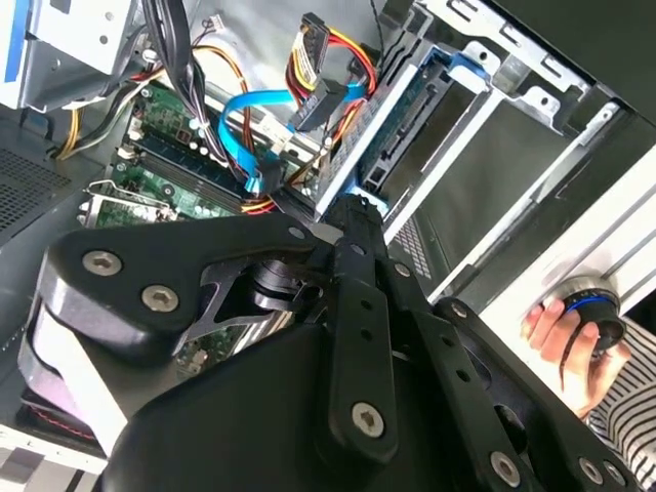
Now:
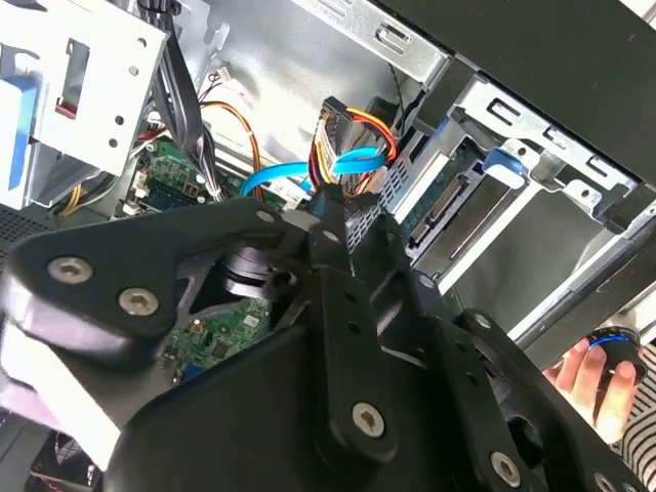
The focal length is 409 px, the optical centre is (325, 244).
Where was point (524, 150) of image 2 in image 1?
[485, 54]
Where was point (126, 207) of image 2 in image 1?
[121, 151]
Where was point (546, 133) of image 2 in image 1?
[503, 31]
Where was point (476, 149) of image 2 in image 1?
[441, 58]
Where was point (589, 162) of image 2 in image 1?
[544, 62]
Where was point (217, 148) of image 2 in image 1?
[210, 96]
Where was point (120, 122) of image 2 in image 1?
[110, 18]
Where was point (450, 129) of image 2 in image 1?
[421, 47]
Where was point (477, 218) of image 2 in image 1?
[444, 129]
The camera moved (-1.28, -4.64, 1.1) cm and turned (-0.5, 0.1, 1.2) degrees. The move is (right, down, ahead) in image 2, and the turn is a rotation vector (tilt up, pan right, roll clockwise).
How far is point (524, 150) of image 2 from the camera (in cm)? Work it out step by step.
Same point in image 1: (485, 54)
Lens distortion: small
Without the rotation = (485, 54) rotated by (0.5, -0.1, -1.2) degrees = (481, 46)
Disparity in y = 46 − 150 = -104 px
Pixels from centre = 46 − 244 = -198 px
Depth = (focal length × move down − pixels from centre × move ahead) / disparity = (409 × (-4.64) − (-198) × 1.1) / (-104) = (-1897.76 − (-217.8)) / (-104) = -1679.96 / (-104) = 16.2 cm
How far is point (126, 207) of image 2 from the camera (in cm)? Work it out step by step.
Same point in image 1: (121, 151)
Lens distortion: small
Without the rotation = (121, 151) rotated by (0.5, -0.1, -1.2) degrees = (118, 151)
Disparity in y = 151 − 207 = -56 px
Pixels from centre = 151 − 244 = -93 px
Depth = (focal length × move down − pixels from centre × move ahead) / disparity = (409 × (-4.64) − (-93) × 1.1) / (-56) = (-1897.76 − (-102.3)) / (-56) = -1795.46 / (-56) = 32.1 cm
